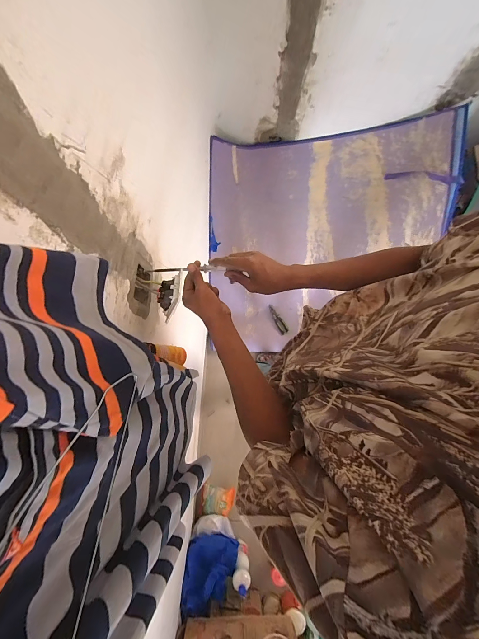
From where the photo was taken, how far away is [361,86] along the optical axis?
3.558 feet

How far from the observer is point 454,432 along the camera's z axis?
0.17m

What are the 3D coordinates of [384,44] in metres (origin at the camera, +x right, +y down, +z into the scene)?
(0.535, -1.012, 0.964)

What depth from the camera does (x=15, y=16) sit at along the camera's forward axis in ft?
0.71

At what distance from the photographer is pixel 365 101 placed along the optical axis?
1.14 meters

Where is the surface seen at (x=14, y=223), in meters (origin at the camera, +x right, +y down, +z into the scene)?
(-0.194, -0.083, 0.225)

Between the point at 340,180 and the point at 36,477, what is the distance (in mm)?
1586

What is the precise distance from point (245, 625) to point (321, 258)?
1666mm

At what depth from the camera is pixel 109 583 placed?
0.27m

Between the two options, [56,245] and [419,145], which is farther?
[419,145]

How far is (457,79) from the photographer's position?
1.04 metres

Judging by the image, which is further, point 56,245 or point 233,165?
point 233,165

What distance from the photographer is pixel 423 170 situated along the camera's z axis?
3.848 feet

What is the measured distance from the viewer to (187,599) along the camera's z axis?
105.4 centimetres

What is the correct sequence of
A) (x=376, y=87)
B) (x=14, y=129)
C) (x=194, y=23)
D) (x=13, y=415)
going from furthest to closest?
(x=376, y=87)
(x=194, y=23)
(x=14, y=129)
(x=13, y=415)

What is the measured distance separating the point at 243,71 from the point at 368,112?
1.922 ft

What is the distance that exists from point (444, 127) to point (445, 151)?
10.0 centimetres

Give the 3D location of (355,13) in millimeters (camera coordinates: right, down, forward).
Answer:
(395, -1040, 888)

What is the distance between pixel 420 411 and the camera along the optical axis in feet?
0.66

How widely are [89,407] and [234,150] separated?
145.7 centimetres

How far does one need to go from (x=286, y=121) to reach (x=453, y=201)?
85.2cm

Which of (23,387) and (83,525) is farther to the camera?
(83,525)

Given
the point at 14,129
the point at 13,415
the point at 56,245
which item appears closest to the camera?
the point at 13,415
